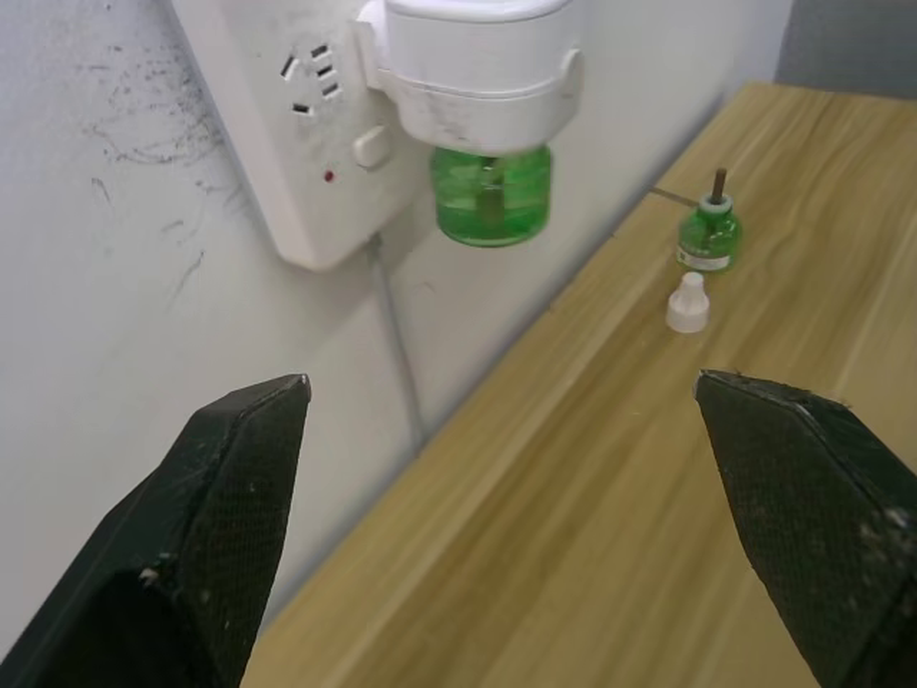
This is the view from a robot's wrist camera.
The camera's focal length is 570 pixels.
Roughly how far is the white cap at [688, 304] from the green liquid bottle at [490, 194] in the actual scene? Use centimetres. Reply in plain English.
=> Measured point to point, the white cap at [688, 304] and the green liquid bottle at [490, 194] are 24.4 centimetres apart.
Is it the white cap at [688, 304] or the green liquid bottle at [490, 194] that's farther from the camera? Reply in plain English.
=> Depth comparison of the white cap at [688, 304] and the green liquid bottle at [490, 194]: the farther is the white cap.
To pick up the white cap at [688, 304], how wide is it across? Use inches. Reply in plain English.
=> The estimated width of the white cap at [688, 304] is 1.1 inches.
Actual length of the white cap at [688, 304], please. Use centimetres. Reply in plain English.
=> The actual length of the white cap at [688, 304] is close to 4.2 centimetres.
